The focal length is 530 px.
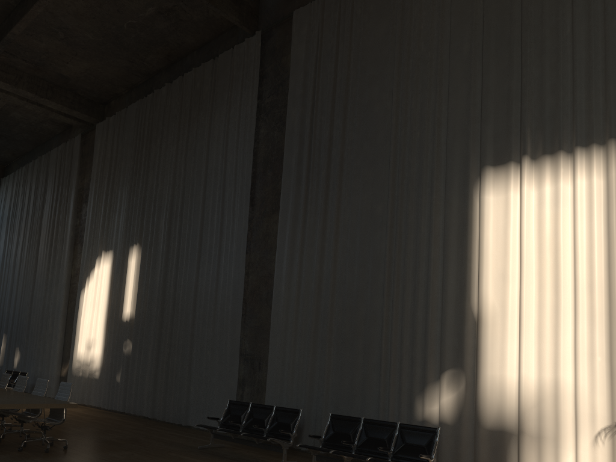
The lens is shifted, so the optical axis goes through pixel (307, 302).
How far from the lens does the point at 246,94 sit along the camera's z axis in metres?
11.5

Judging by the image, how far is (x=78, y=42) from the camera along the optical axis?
531 inches

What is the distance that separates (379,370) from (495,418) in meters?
1.99

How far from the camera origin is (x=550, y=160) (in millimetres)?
6904

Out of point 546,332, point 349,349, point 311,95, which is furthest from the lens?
point 311,95

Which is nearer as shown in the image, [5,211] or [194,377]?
[194,377]

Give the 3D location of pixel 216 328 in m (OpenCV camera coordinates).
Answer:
(-1.94, 0.55, 11.23)

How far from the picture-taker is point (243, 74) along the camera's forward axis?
11753 mm

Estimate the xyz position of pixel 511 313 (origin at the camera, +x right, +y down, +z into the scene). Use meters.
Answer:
(2.68, 0.15, 6.98)

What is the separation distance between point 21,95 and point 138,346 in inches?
334

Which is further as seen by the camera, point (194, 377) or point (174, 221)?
point (174, 221)

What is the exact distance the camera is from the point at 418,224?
811 centimetres

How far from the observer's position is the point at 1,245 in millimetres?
21468

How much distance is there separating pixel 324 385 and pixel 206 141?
6.65 m

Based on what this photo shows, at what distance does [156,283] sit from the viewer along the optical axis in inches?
515

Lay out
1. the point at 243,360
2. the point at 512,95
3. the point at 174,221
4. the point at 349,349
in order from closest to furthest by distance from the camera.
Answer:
the point at 512,95 < the point at 349,349 < the point at 243,360 < the point at 174,221

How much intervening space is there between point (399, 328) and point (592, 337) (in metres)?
2.72

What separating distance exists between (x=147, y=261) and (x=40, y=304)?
6.81 metres

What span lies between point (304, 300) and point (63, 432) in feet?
17.1

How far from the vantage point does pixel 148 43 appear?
13.3m

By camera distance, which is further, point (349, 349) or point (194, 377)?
point (194, 377)

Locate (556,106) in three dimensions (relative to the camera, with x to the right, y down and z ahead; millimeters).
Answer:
(3250, -2571, 6925)

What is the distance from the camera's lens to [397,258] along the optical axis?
827cm
